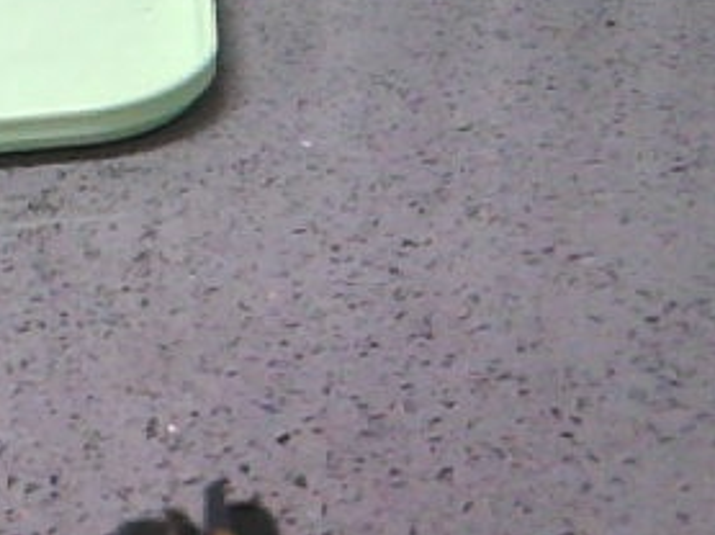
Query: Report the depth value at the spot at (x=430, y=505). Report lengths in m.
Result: Somewhere near 0.204 metres.
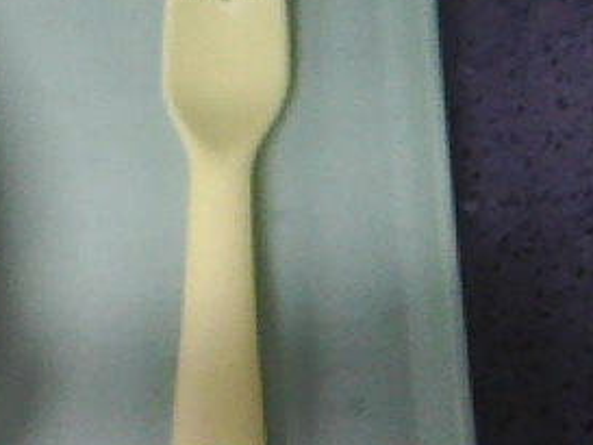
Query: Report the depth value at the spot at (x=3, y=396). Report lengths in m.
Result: Somewhere near 0.209 metres.
